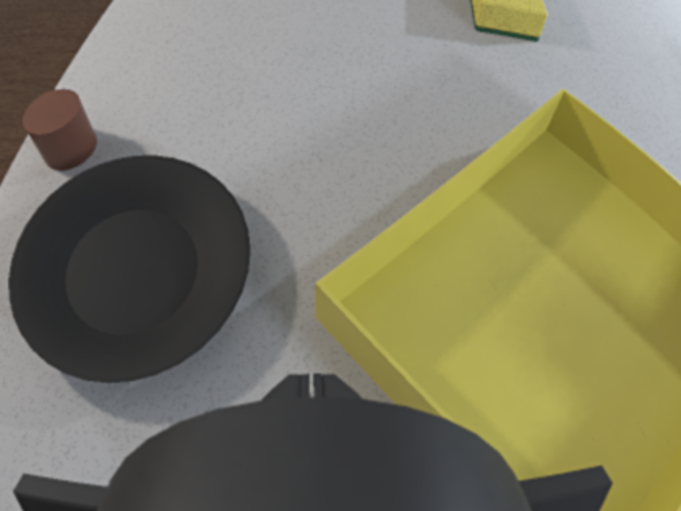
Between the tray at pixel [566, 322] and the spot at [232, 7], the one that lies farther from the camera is the spot at [232, 7].
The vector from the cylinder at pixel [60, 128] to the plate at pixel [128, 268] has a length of 11.7cm.
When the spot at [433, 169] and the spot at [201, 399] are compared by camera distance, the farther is the spot at [433, 169].
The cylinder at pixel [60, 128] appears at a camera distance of 32.4cm.
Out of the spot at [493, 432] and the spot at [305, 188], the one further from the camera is the spot at [305, 188].
